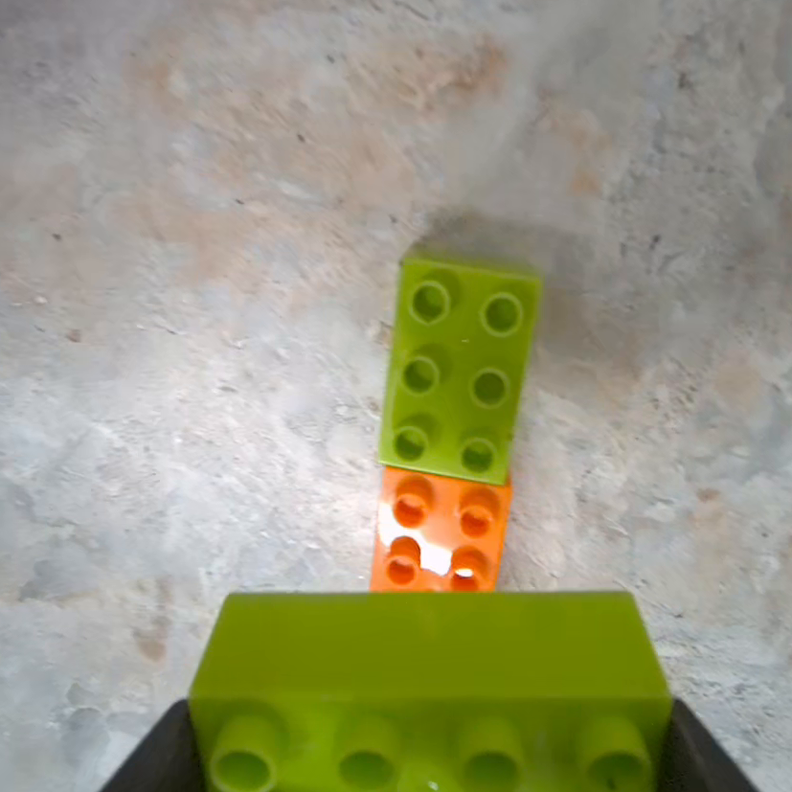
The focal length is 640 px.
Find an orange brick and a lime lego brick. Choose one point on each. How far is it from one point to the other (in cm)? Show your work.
Orange brick: at (440, 531), depth ≈ 16.3 cm
Lime lego brick: at (465, 312), depth ≈ 14.6 cm
Offset across the image ≈ 5.1 cm
Depth offset = 16.3 − 14.6 = 1.7 cm
Total distance = √(offset across the image² + depth offset²) = √(5.1² + 1.7²) = 5.4 cm
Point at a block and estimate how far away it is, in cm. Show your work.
Position in the image: (408, 727)
Edges: (196, 736), (664, 736)
Apparent size = 664 − 196 = 468 px
Real size ≈ 6.2 cm
Distance from the camera = focal length × real size ÷ apparent size = 640 × 6.2 ÷ 468 = 8.5 cm
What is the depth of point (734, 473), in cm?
17.1
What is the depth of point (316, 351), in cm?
17.4
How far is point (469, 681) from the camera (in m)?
0.09
